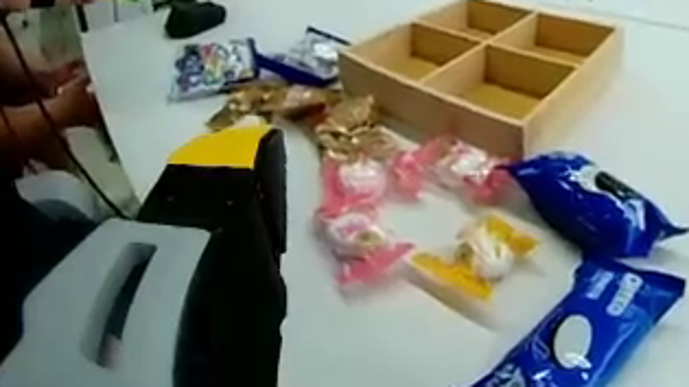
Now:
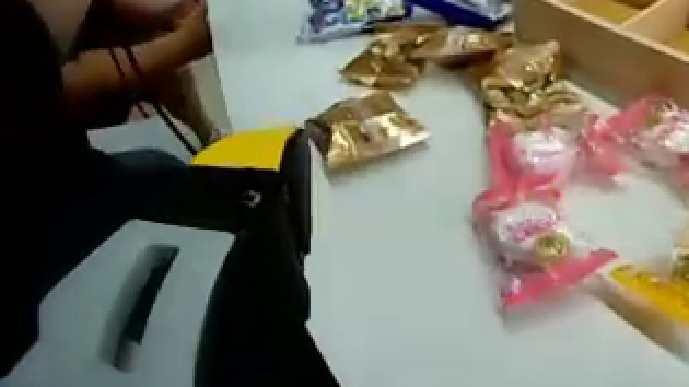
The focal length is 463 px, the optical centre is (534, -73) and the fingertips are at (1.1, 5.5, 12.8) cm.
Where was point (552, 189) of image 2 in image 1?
[369, 203]
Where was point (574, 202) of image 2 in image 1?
[386, 212]
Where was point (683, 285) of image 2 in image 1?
[463, 265]
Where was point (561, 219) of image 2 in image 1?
[374, 222]
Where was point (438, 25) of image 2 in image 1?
[280, 84]
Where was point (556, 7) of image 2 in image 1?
[370, 68]
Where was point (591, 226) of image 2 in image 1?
[397, 226]
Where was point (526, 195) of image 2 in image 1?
[349, 208]
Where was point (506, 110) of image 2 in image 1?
[335, 149]
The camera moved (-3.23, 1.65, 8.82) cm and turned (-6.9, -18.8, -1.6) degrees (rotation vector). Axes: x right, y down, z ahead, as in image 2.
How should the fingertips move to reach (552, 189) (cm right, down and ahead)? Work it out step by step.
Same point in image 1: (369, 203)
Lens distortion: too large to triangulate
Depth ≈ 19.9 cm
Right of the camera ≈ 0.9 cm
Down from the camera ≈ 12.7 cm
From the fingertips = (right, down, depth) - fingertips = (0.9, 12.7, 19.9) - (1.1, 5.5, 12.8) = (-0.2, 7.2, 7.1) cm
Between the fingers? no
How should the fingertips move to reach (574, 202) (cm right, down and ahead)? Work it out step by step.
Same point in image 1: (386, 212)
Lens distortion: too large to triangulate
Depth ≈ 20.5 cm
Right of the camera ≈ 2.0 cm
Down from the camera ≈ 14.0 cm
From the fingertips = (right, down, depth) - fingertips = (2.0, 14.0, 20.5) - (1.1, 5.5, 12.8) = (0.9, 8.5, 7.7) cm
Between the fingers? no
